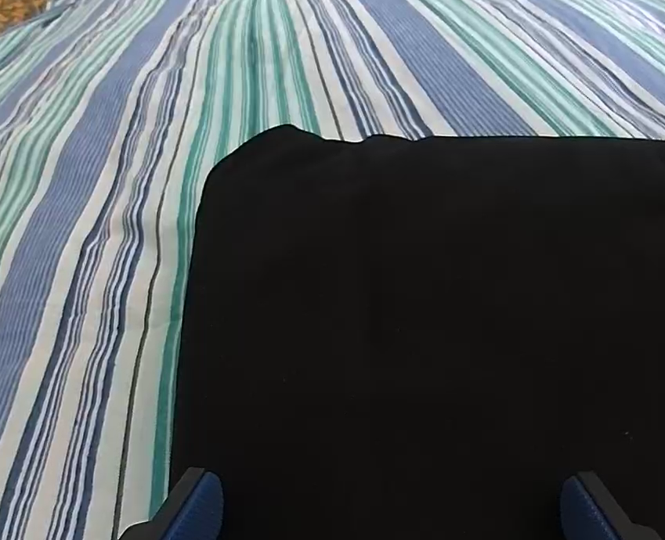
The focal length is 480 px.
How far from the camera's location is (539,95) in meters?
0.336

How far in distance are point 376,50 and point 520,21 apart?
0.585 ft

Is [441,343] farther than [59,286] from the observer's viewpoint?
No

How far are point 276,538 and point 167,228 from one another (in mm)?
208

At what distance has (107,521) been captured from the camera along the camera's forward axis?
0.140 metres

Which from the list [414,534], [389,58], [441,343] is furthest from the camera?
[389,58]

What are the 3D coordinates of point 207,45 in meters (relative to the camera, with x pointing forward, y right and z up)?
(0.505, -0.148, 0.263)

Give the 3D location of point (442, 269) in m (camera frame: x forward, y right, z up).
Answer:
(0.159, 0.036, 0.000)

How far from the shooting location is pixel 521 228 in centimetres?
16.4

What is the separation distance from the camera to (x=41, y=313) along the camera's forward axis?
23.9 cm

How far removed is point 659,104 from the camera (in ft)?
1.059

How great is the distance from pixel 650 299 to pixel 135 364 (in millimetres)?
204

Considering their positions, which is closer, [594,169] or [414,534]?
[414,534]

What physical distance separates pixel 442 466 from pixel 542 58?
15.96 inches

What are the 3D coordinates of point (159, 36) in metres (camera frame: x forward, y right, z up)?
(0.594, -0.247, 0.334)

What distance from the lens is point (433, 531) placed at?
104 millimetres

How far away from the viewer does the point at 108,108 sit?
0.431 m

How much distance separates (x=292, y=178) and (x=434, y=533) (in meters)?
0.157

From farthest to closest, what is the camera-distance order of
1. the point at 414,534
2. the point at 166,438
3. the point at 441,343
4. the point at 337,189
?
the point at 337,189 → the point at 166,438 → the point at 441,343 → the point at 414,534

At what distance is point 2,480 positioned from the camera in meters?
0.156

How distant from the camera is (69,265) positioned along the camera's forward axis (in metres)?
0.268

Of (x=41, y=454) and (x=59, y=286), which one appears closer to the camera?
(x=41, y=454)

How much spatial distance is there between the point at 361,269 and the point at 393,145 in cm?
7.6
